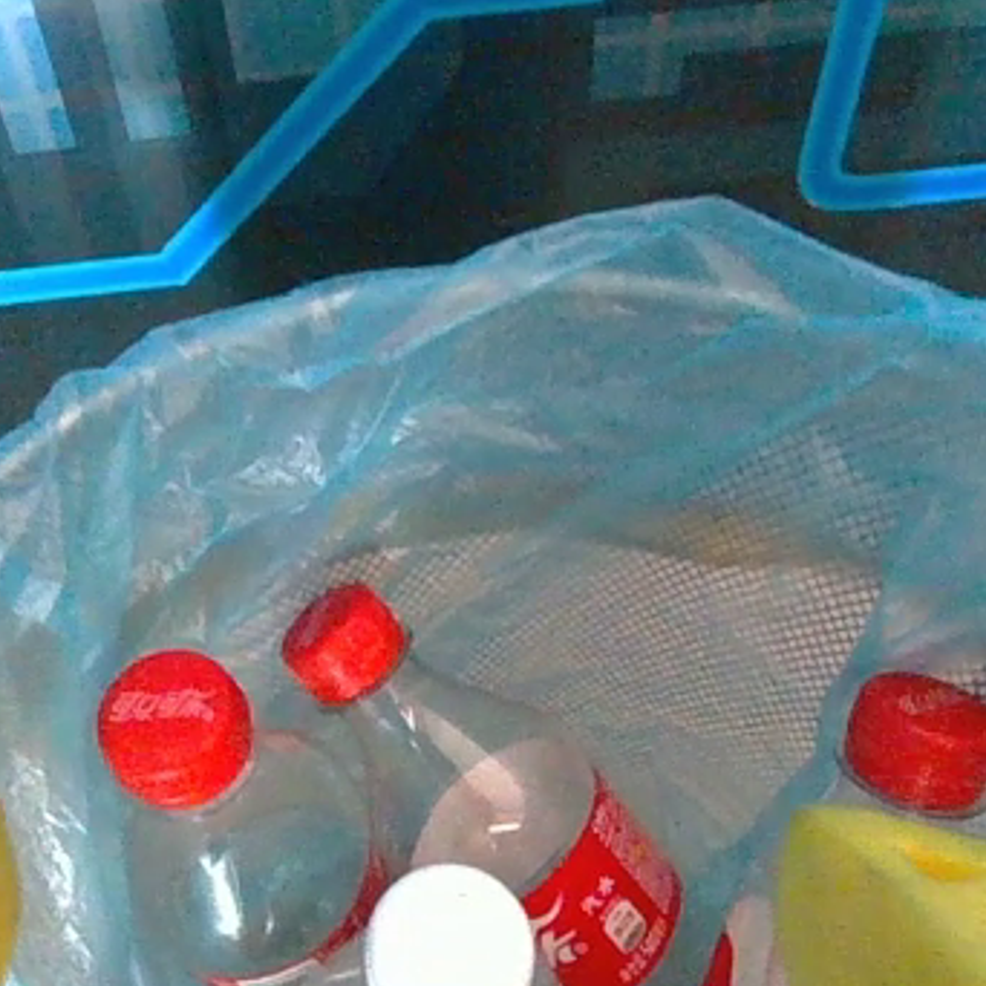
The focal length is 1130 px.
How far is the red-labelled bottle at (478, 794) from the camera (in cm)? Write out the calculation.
Real size ~ 13.4 cm
Opposite edges: (288, 634), (665, 951)
Size in pixels = sqrt((665 - 288)**2 + (951 - 634)**2) = 493 px
Distance from the camera = focal length * real size / size in pixels = 1130 * 13.4 / 493 = 30.7 cm
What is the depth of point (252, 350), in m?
0.240
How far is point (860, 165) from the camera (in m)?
0.451
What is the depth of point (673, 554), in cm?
28.3
